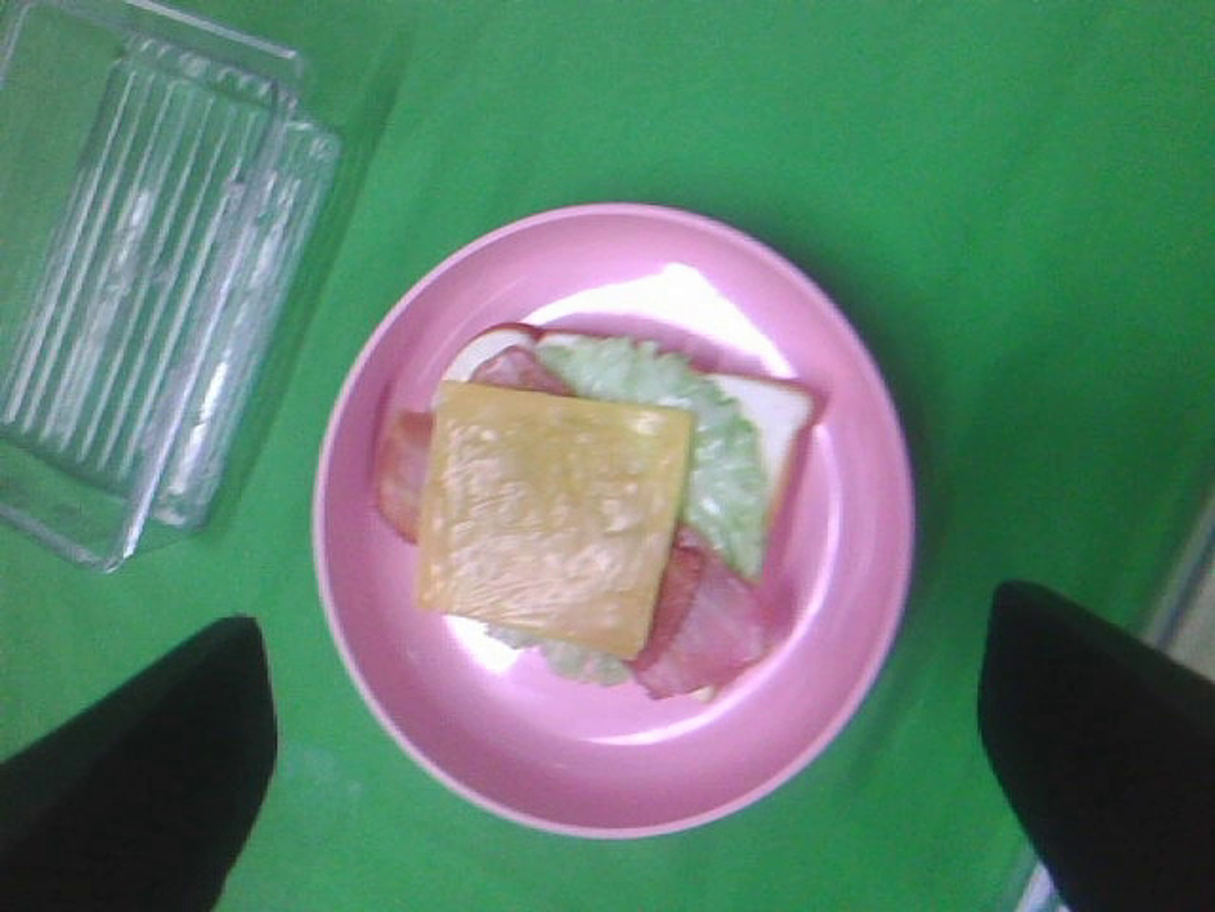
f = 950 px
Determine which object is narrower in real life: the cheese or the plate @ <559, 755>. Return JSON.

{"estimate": "cheese"}

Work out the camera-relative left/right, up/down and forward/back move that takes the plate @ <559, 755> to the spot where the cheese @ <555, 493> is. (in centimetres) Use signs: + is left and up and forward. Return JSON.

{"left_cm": 0.0, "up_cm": 9.4, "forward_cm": -2.3}

